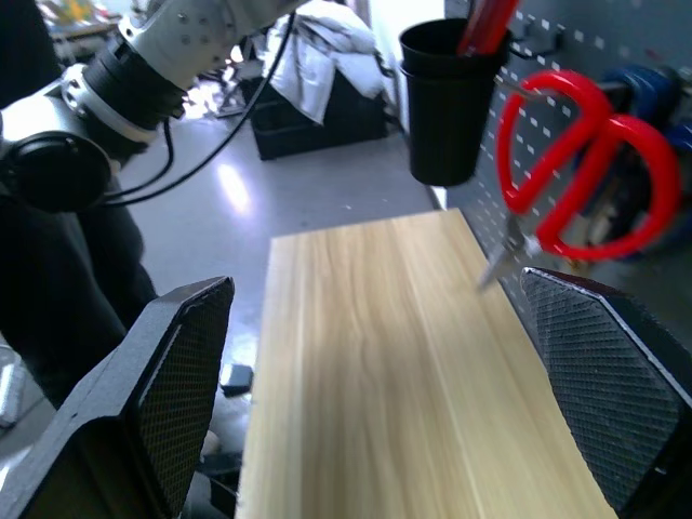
Tell me the distance from the viewpoint to pixel 479,329. Measure in meters. A rough figure will do. -> 0.45 meters
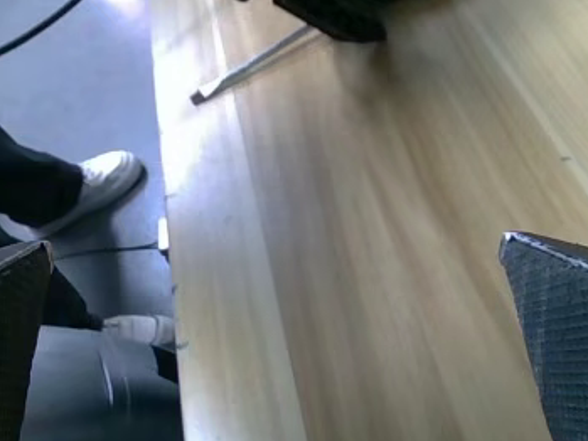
Tell me the distance from the viewpoint to pixel 514,24. Measure in meters. A rough figure will do. -> 0.35 meters
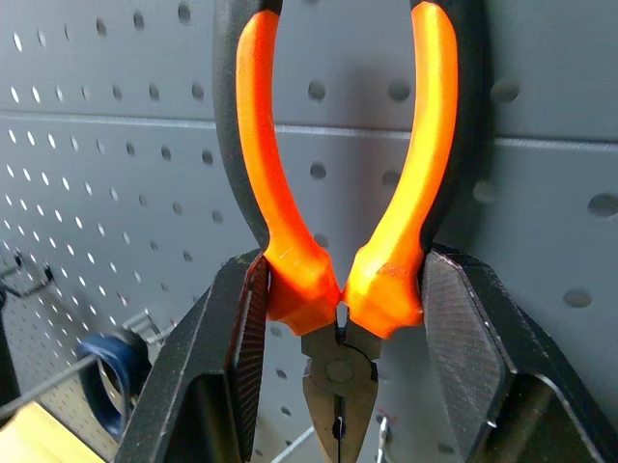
Tell me the distance from the viewpoint to pixel 98,103. Measure in meters. A rough figure will do. -> 0.17 meters
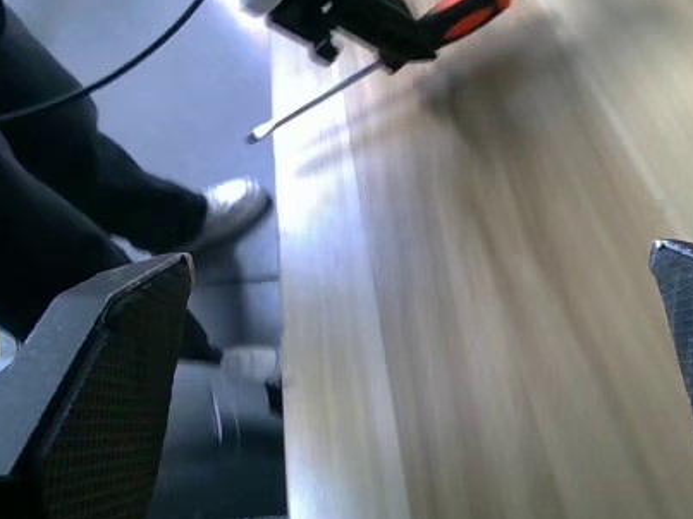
Tell me the distance from the viewpoint to pixel 523,69. Measure in meters. A rough figure will do. -> 0.38 meters
